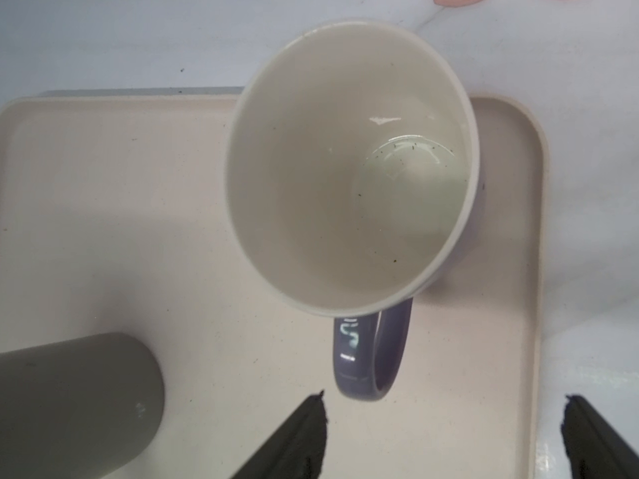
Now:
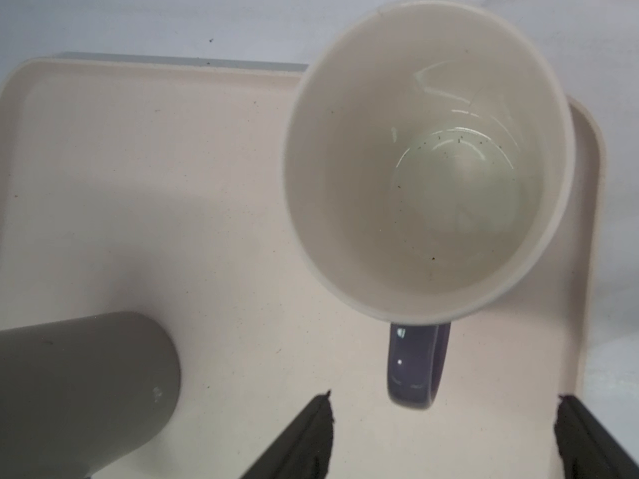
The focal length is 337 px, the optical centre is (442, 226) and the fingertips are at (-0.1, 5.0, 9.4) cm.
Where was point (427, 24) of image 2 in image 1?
[350, 43]
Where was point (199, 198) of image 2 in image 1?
[175, 220]
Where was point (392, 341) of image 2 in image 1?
[336, 336]
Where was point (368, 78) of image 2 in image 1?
[307, 96]
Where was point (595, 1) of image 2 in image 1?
[534, 8]
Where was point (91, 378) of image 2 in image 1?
[74, 395]
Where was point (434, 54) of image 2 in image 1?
[365, 70]
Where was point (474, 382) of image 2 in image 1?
[439, 375]
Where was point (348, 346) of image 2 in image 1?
[321, 351]
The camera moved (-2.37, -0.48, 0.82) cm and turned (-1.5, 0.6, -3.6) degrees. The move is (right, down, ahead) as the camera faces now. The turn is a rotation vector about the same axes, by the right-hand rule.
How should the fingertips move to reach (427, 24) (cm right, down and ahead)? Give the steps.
Same point in image 1: (350, 43)
Lens distortion: small
With the camera's turn undone = (350, 43) rotated by (1.5, -0.6, 3.6) degrees = (357, 25)
Disparity in x = 357 - 427 = -70 px
Pixels from centre = 357 - 442 = -85 px
Depth = (focal length * move right - pixels from centre * move ahead) / disparity = (337 * (-2.37) - (-85) * 0.82) / (-70) = (-798.69 - (-69.7)) / (-70) = -728.99 / (-70) = 10.4 cm
Right of the camera ≈ -0.5 cm
Down from the camera ≈ -5.8 cm
Offset = (right, down, depth) - fingertips = (-0.5, -5.8, 10.4) - (-0.1, 5.0, 9.4) = (-0.4, -10.8, 1.0) cm
If I closed now, would that point be between the fingertips? no
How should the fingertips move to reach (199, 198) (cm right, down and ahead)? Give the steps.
Same point in image 1: (175, 220)
Lens distortion: small
With the camera's turn undone = (175, 220) rotated by (1.5, -0.6, 3.6) degrees = (170, 194)
Disparity in x = 170 - 199 = -29 px
Pixels from centre = 170 - 442 = -272 px
Depth = (focal length * move right - pixels from centre * move ahead) / disparity = (337 * (-2.37) - (-272) * 0.82) / (-29) = (-798.69 - (-223.04)) / (-29) = -575.65 / (-29) = 19.8 cm
Right of the camera ≈ -14.3 cm
Down from the camera ≈ -1.5 cm
Offset = (right, down, depth) - fingertips = (-14.3, -1.5, 19.8) - (-0.1, 5.0, 9.4) = (-14.2, -6.5, 10.4) cm
If I closed now, would that point be between the fingertips? no
